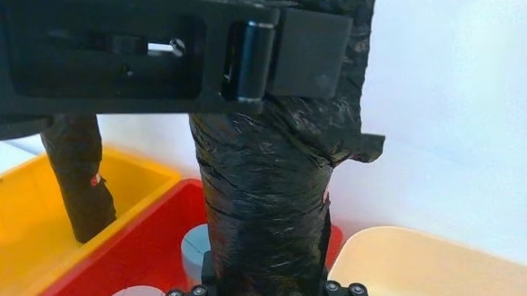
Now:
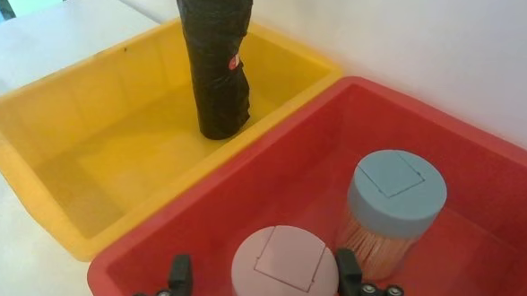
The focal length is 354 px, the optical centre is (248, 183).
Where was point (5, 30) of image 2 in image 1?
out of view
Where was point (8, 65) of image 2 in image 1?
out of view
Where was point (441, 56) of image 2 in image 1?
hidden
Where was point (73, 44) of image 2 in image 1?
out of view
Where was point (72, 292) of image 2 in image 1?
out of view
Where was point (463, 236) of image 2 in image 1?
hidden
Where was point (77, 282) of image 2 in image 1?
out of view
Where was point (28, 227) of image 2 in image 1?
out of view
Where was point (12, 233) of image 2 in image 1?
out of view
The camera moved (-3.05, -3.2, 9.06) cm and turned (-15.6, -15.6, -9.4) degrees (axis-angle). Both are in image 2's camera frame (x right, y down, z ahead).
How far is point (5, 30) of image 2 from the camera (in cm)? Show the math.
Match in image 1: out of view, so can't triangulate
Estimated depth ≈ 54.3 cm
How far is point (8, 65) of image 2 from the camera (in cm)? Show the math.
Match in image 1: out of view, so can't triangulate
Estimated depth ≈ 48.6 cm
